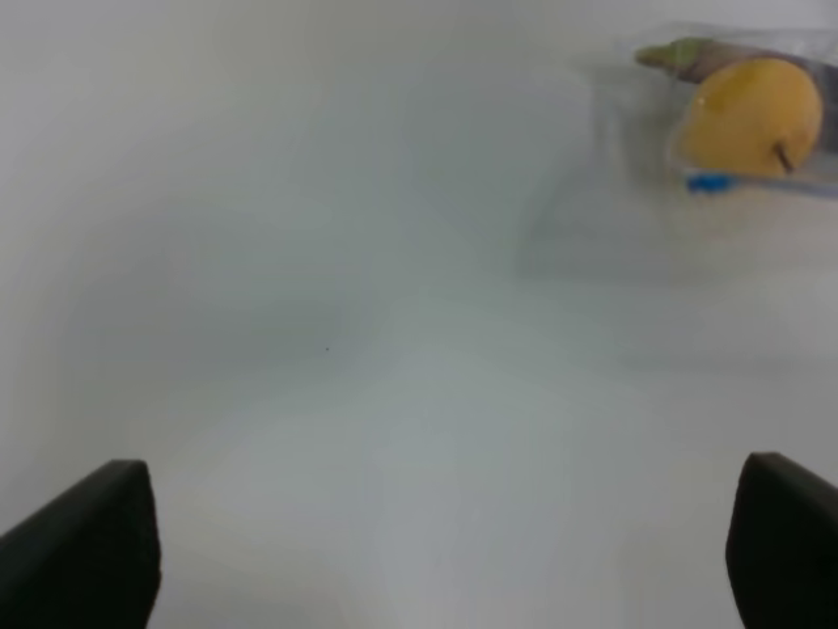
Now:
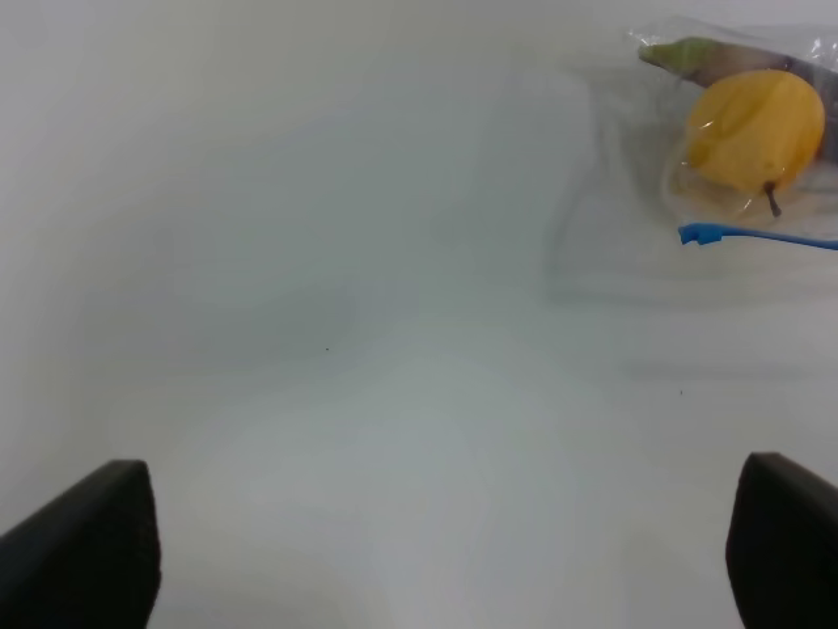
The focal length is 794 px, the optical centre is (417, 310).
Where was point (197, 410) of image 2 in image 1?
[194, 410]
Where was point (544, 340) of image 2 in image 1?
[543, 333]
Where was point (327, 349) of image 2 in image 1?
[325, 346]
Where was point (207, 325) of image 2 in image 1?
[204, 324]
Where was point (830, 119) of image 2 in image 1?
[828, 106]
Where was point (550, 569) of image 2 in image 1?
[552, 564]
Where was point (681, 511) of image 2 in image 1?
[683, 504]
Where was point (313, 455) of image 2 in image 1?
[312, 453]
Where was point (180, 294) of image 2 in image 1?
[176, 293]
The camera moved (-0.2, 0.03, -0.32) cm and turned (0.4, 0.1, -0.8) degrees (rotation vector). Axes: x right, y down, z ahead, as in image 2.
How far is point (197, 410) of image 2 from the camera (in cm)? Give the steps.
Match in image 1: (194, 410)
Lens distortion: small
Corrected for the turn = (194, 410) rotated by (-0.4, -0.1, 0.8) degrees = (191, 413)
Disparity in x = 191 - 197 = -6 px, too small to triangulate
Depth by eye: about 43.3 cm
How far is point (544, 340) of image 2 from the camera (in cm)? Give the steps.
Match in image 1: (543, 333)
Lens distortion: small
Corrected for the turn = (543, 333) rotated by (-0.4, -0.1, 0.8) degrees = (541, 340)
Disparity in x = 541 - 544 = -3 px, too small to triangulate
Depth by eye: about 45.4 cm
